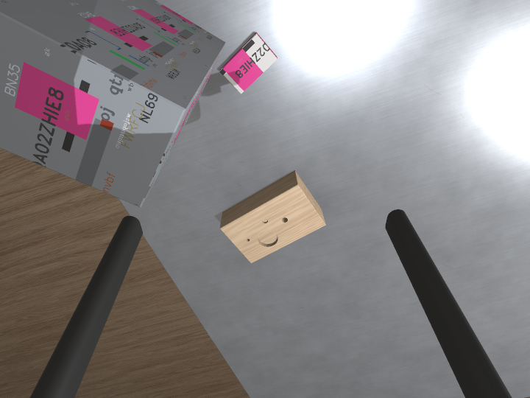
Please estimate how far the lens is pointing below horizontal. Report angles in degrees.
59 degrees
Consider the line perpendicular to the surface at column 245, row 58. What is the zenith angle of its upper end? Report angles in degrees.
0 degrees
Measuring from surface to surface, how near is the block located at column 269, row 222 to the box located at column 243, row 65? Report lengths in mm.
124 mm
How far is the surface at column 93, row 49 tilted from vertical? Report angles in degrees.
0 degrees
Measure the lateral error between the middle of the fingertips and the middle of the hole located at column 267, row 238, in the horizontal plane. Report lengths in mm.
210 mm
